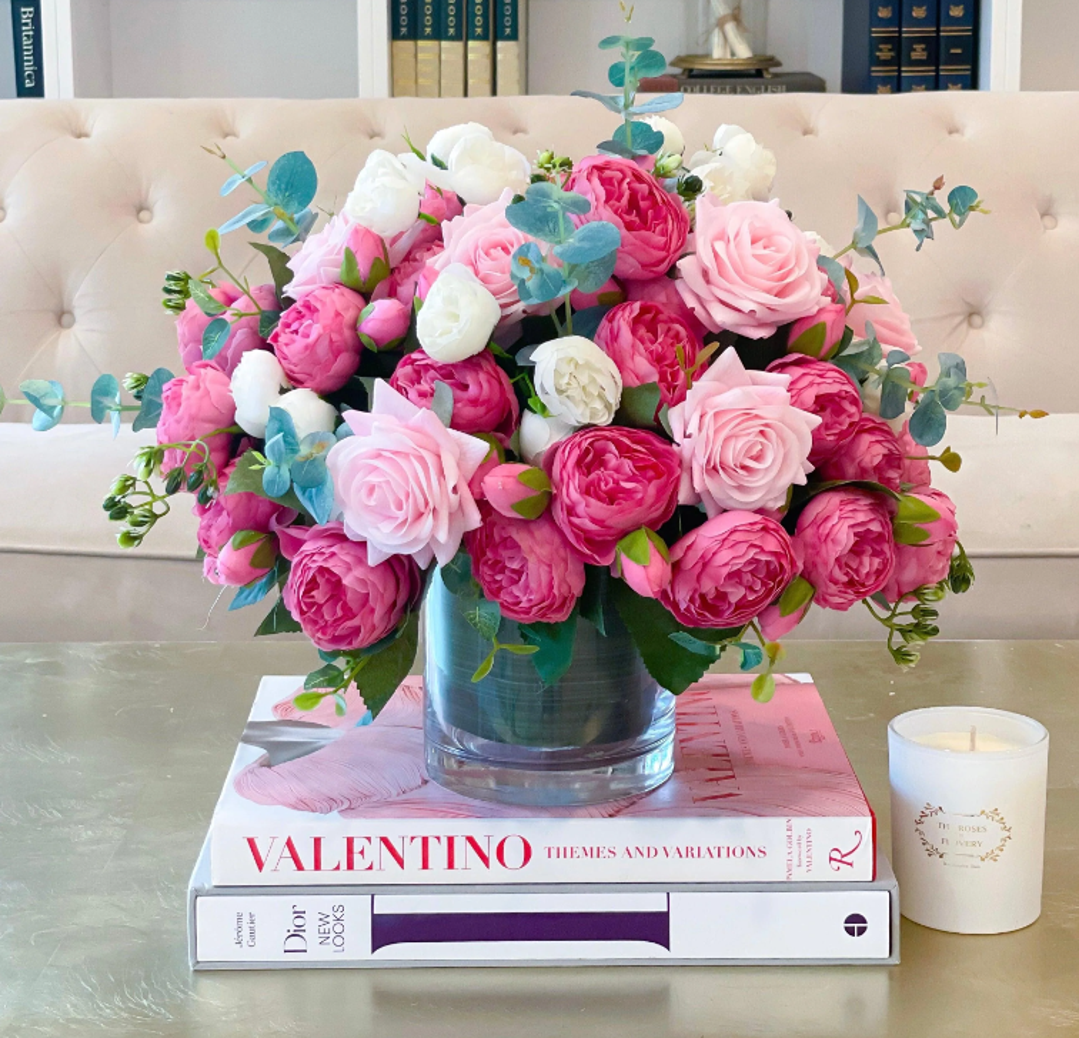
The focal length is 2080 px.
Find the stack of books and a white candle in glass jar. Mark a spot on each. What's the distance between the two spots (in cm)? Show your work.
Stack of books: at (543, 870), depth ≈ 98.3 cm
White candle in glass jar: at (968, 815), depth ≈ 97.6 cm
Difference in the image plane ≈ 20.1 cm
Depth difference = 98.3 − 97.6 = 0.7 cm
Straight-line distance = √(difference in the image plane² + depth difference²) = √(20.1² + 0.7²) = 20.1 cm
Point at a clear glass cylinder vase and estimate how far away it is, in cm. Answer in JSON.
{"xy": [538, 717], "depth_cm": 102.2}
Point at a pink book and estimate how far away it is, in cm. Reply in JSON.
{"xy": [450, 840], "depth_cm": 98.3}
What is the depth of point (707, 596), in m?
0.908
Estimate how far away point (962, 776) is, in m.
0.970
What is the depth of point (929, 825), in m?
0.985
